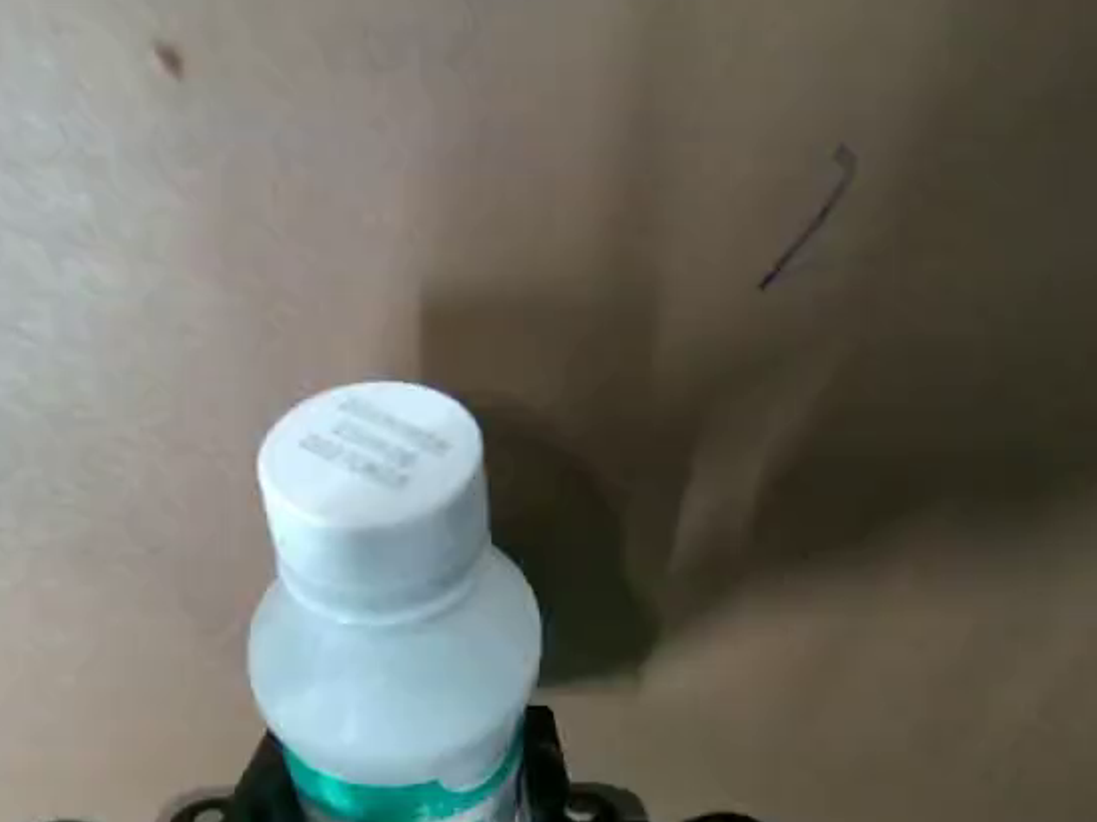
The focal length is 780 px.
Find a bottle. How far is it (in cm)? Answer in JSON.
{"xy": [394, 632], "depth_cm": 10.1}
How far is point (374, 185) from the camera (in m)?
0.104
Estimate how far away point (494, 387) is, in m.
0.124
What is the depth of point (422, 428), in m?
0.099
